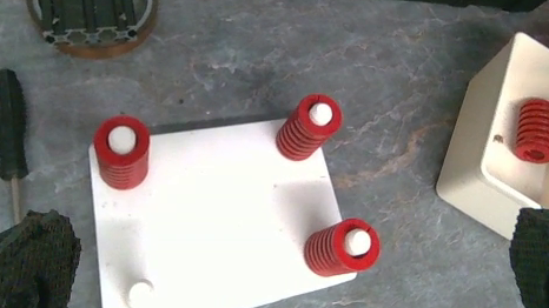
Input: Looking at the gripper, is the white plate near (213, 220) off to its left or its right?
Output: left
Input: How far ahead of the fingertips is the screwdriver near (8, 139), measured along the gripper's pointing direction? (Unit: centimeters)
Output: 16.8 cm
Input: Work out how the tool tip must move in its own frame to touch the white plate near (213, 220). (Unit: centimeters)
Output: 6.9 cm left; 12.4 cm down; 16.5 cm forward
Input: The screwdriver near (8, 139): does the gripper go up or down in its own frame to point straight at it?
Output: down
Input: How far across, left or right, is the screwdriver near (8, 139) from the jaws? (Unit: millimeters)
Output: 193 mm left
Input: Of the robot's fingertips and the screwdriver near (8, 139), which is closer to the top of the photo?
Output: the screwdriver near (8, 139)
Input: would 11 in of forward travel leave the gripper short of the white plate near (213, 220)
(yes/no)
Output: no
